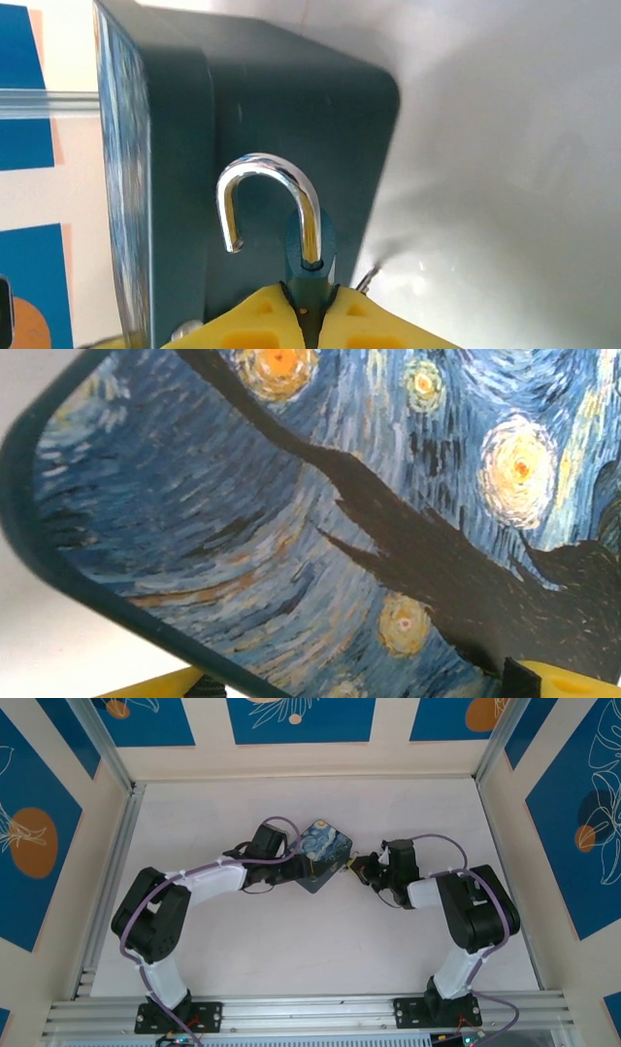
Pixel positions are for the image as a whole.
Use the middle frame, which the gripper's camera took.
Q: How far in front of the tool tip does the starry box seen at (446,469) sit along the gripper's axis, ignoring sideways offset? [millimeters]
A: approx. 7 millimeters
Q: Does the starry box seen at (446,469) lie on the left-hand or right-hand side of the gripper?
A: right
